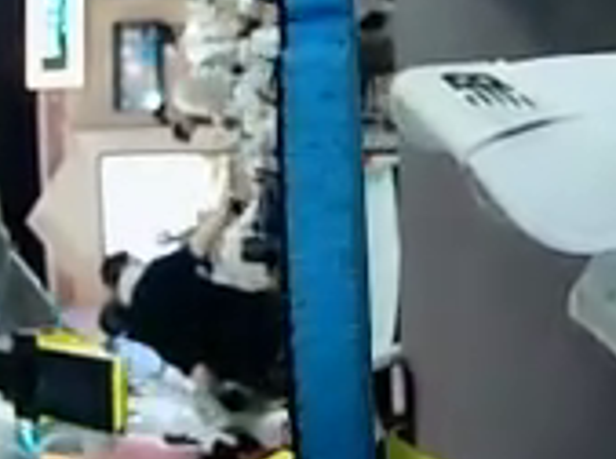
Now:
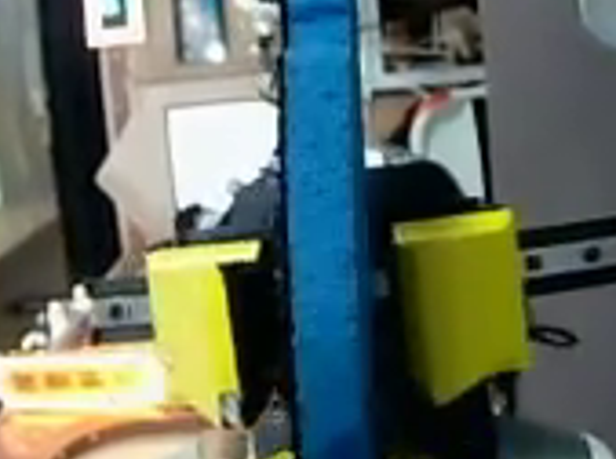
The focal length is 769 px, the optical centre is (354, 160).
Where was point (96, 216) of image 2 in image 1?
[25, 258]
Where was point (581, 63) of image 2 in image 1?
hidden
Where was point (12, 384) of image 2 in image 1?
out of view
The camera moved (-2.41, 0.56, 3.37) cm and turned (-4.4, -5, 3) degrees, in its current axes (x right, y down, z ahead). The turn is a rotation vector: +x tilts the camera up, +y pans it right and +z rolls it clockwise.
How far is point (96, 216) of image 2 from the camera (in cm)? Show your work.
Match in image 1: (25, 258)
Lens distortion: too large to triangulate
Depth by eye: about 673.2 cm
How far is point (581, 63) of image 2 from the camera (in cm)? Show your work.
Match in image 1: hidden, so can't triangulate
Depth by eye: about 61.4 cm
